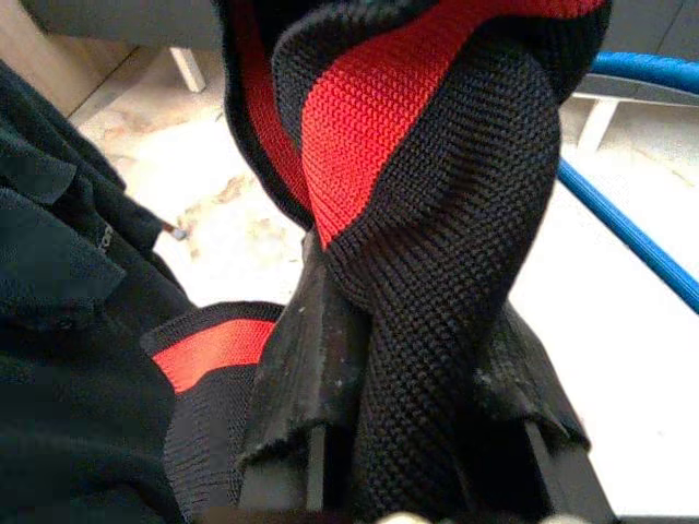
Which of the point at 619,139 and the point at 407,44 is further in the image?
the point at 619,139

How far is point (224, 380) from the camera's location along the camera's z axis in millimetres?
87

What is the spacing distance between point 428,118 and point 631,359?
2.826 feet

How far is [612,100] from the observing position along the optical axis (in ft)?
3.11

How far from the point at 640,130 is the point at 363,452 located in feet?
3.95

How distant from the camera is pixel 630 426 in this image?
2.302 feet

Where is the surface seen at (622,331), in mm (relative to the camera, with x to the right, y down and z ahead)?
(484, 129, 778)

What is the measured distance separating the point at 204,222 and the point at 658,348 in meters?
0.98

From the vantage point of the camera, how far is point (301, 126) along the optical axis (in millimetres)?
62

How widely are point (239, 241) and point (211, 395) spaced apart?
98.3cm

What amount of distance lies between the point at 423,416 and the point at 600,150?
1130 mm

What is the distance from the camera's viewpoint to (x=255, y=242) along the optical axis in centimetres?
102.9

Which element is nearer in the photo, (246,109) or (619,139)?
(246,109)

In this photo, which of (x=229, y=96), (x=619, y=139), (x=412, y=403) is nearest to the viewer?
(x=412, y=403)

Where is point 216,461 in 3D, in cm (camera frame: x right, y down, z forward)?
(-2.3, 3.5, 7.7)

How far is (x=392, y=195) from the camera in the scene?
5.9cm

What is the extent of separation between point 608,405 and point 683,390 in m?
0.12

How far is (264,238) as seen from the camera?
1.03 meters

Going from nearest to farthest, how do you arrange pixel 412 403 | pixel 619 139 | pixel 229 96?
1. pixel 412 403
2. pixel 229 96
3. pixel 619 139

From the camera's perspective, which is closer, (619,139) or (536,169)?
(536,169)

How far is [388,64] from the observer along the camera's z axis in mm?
56

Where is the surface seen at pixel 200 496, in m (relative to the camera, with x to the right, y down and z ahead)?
(-0.025, 0.041, 0.075)

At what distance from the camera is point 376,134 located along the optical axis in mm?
59
